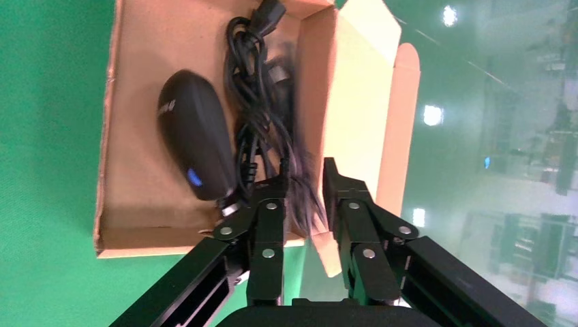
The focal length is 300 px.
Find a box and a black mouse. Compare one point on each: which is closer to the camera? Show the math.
Box: pixel (153, 221), depth ≈ 25.4 cm
Black mouse: pixel (191, 115), depth ≈ 21.8 cm
Depths: 21.8 < 25.4
Closer: black mouse
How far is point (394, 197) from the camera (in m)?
0.441
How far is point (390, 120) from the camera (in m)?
0.411
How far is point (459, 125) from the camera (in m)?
0.540
